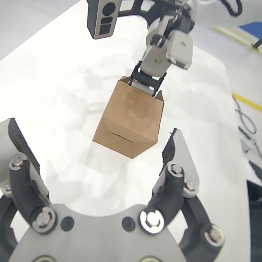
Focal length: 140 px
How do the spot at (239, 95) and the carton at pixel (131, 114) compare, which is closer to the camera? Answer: The carton at pixel (131, 114)
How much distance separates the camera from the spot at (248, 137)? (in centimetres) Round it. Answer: 136cm
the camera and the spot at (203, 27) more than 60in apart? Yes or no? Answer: Yes
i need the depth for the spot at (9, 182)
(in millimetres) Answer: 64mm
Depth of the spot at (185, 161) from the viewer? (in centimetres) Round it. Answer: 10cm
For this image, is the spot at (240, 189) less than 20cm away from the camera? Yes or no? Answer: No
